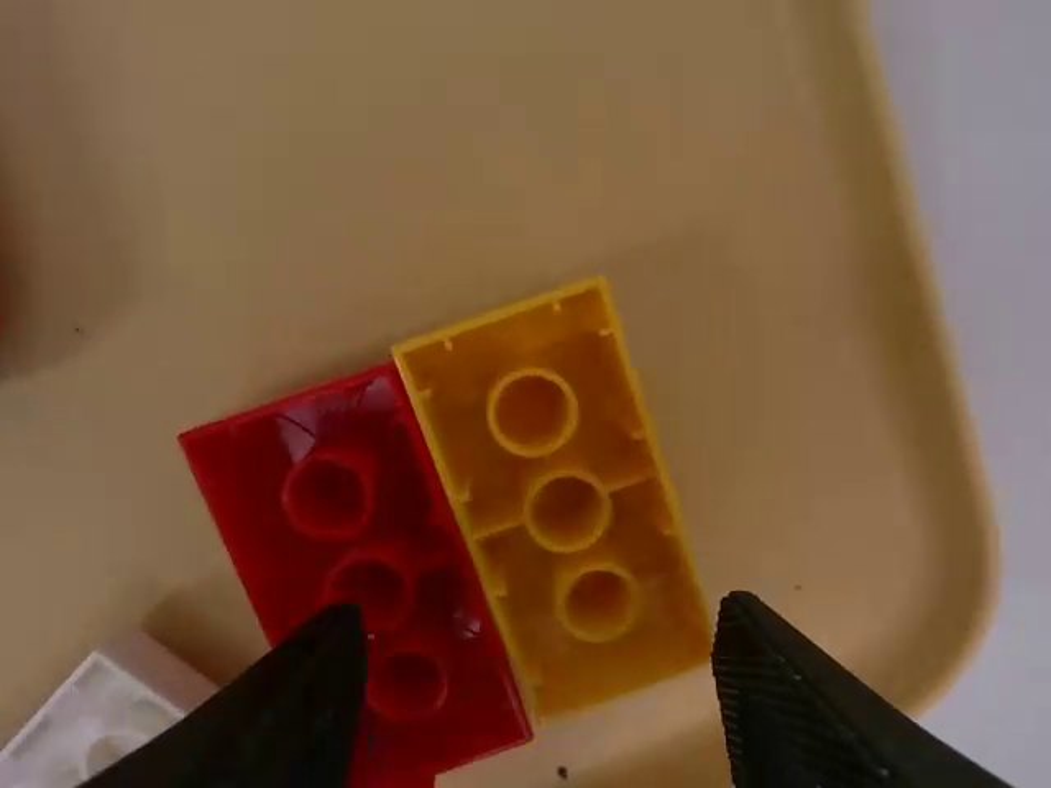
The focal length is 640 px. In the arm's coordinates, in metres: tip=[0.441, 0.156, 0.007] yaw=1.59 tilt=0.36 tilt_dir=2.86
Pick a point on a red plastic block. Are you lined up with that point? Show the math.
Red plastic block: at (367, 526)
Going straight down, the gripper lands at: (539, 618)
Offset right in the image ~ -0.026 m
Offset up in the image ~ 0.015 m
Image right, in the arm's axes = (cos(yaw), sin(yaw)) = (cos(1.59), sin(1.59)) = (-0.019, 1.000)
Image up, in the arm's axes = (-sin(yaw), cos(yaw)) = (-1.000, -0.019)
Move = offset right * image right + offset up * image up = -0.026 * (-0.019, 1.000) + 0.015 * (-1.000, -0.019) = (-0.015, -0.026) m
Target = tip + move = (0.441, 0.156) + (-0.015, -0.026) = (0.426, 0.130) m
Length of the move = sqrt((-0.015)**2 + (-0.026)**2) = 0.030 m
Lined up (within 0.02 m)? 0.030 >= 0.02, so no
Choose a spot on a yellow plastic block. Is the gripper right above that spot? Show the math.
Yellow plastic block: at (614, 660)
Going straight down, the gripper lands at: (539, 618)
Offset right in the image ~ 0.013 m
Offset up in the image ~ -0.008 m
Image right, in the arm's axes = (cos(yaw), sin(yaw)) = (cos(1.59), sin(1.59)) = (-0.019, 1.000)
Image up, in the arm's axes = (-sin(yaw), cos(yaw)) = (-1.000, -0.019)
Move = offset right * image right + offset up * image up = 0.013 * (-0.019, 1.000) + (-0.008) * (-1.000, -0.019) = (0.008, 0.013) m
Target = tip + move = (0.441, 0.156) + (0.008, 0.013) = (0.449, 0.169) m
Length of the move = sqrt(0.008**2 + 0.013**2) = 0.015 m
Lined up (within 0.02 m)? 0.015 < 0.02, so yes
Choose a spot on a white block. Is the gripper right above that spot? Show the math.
White block: at (97, 716)
Going straight down, the gripper lands at: (539, 618)
Offset right in the image ~ -0.074 m
Offset up in the image ~ -0.020 m
Image right, in the arm's axes = (cos(yaw), sin(yaw)) = (cos(1.59), sin(1.59)) = (-0.019, 1.000)
Image up, in the arm's axes = (-sin(yaw), cos(yaw)) = (-1.000, -0.019)
Move = offset right * image right + offset up * image up = -0.074 * (-0.019, 1.000) + (-0.020) * (-1.000, -0.019) = (0.021, -0.074) m
Target = tip + move = (0.441, 0.156) + (0.021, -0.074) = (0.462, 0.082) m
Length of the move = sqrt(0.021**2 + (-0.074)**2) = 0.077 m
Lined up (within 0.02 m)? 0.077 >= 0.02, so no
